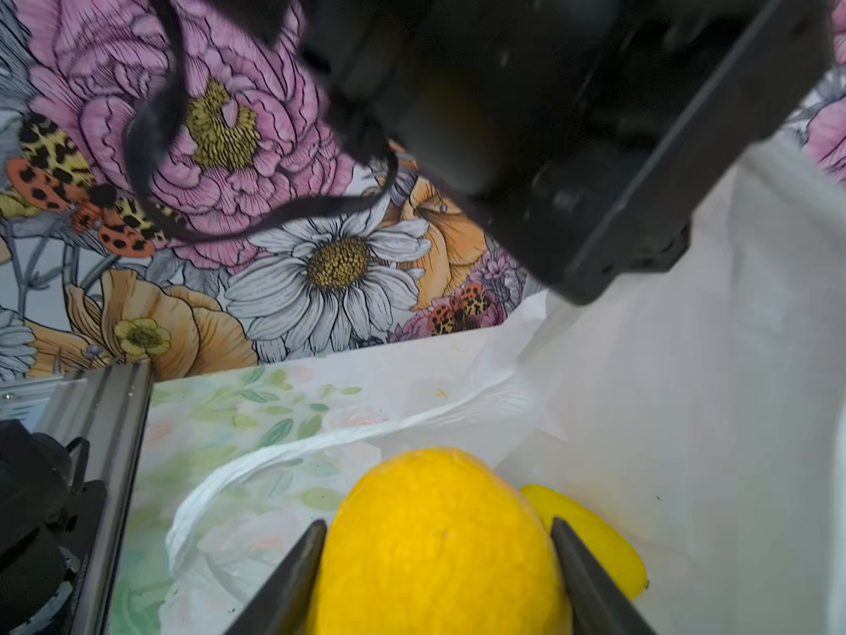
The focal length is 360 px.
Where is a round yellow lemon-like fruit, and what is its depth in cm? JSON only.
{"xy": [440, 561], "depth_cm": 6.9}
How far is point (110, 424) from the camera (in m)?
0.418
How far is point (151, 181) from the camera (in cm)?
41.2
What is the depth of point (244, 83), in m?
0.432
